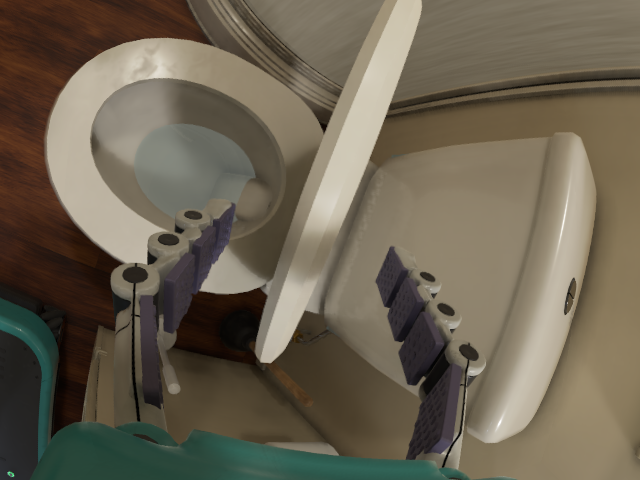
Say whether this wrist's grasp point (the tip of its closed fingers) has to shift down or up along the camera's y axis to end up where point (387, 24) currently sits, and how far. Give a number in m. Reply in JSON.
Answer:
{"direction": "up", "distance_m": 0.089}

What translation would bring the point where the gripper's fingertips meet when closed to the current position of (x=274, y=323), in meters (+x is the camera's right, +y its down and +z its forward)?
(-0.015, 0.029, -0.008)

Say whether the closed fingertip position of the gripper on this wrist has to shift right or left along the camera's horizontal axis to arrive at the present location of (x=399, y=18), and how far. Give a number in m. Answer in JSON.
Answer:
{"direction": "right", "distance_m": 0.037}

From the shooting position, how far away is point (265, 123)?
1.563 feet

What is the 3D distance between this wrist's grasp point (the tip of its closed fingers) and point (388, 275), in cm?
4.0

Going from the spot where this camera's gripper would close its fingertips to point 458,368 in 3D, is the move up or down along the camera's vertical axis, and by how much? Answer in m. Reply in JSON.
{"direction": "down", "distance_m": 0.031}

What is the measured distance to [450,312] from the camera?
0.379 ft

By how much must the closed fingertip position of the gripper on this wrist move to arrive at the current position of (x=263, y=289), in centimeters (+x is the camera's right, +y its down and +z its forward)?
(-9.0, 7.5, 39.4)

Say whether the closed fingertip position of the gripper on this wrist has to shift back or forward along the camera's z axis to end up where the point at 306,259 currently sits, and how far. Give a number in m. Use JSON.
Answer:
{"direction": "back", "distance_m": 0.031}

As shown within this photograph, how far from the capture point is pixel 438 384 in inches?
3.54

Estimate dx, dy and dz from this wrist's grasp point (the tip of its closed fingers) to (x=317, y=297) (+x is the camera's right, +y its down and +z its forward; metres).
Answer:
(0.001, 0.098, 0.450)

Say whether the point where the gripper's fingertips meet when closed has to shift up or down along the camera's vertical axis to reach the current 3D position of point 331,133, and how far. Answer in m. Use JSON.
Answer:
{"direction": "up", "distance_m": 0.043}

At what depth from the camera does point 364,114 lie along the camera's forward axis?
0.334 feet

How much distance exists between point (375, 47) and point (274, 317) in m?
0.114

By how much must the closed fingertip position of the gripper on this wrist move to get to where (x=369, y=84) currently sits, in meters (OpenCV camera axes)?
(0.022, -0.060, -0.048)

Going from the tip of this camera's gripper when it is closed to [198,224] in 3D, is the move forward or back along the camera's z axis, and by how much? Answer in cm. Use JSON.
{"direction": "back", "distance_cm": 2.8}

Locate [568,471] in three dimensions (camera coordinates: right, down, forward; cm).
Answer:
(35.9, 33.5, 29.0)

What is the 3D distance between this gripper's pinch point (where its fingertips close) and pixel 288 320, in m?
0.030
